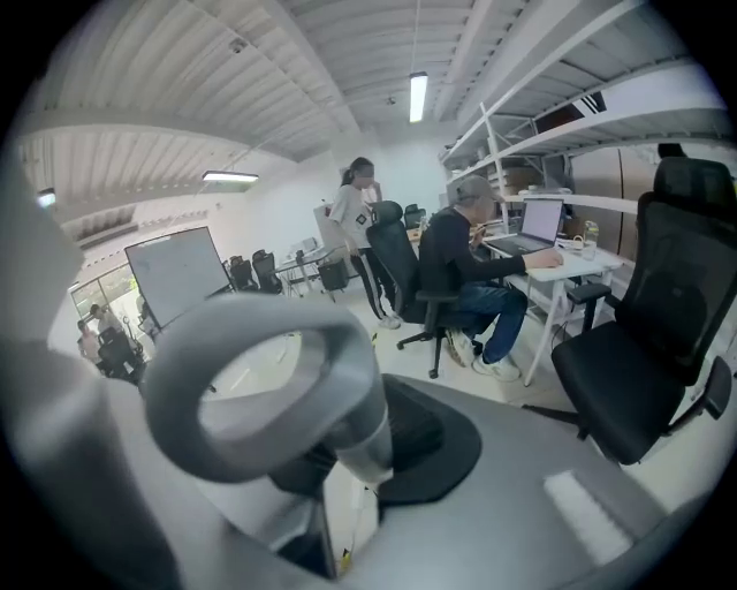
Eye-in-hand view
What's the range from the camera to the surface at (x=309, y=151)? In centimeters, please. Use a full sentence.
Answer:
The surface at (x=309, y=151) lies at roughly 300.1 cm from the camera.
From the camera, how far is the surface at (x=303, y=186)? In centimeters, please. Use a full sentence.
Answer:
The depth of the surface at (x=303, y=186) is 328.4 cm.
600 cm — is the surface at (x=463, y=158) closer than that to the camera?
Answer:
yes
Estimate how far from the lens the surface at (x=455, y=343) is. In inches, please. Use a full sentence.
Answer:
From the viewpoint of this photo, the surface at (x=455, y=343) is 43.7 in away.
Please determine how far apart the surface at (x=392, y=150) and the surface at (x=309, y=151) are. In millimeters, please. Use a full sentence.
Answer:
The Euclidean distance from the surface at (x=392, y=150) to the surface at (x=309, y=151) measures 1761 mm.
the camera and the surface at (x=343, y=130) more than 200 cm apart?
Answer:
yes
